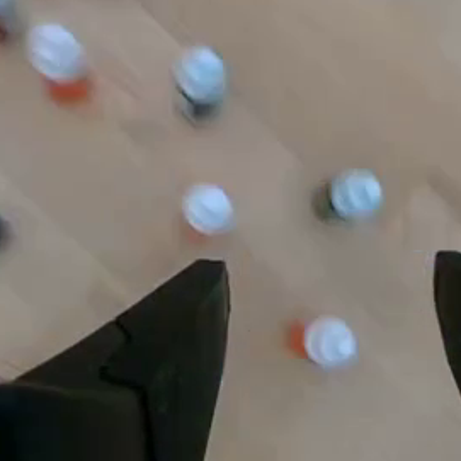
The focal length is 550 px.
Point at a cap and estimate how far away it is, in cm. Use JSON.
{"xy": [206, 203], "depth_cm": 19.4}
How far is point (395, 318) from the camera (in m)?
0.242
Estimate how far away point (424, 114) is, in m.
0.265
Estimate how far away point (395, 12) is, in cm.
27.5
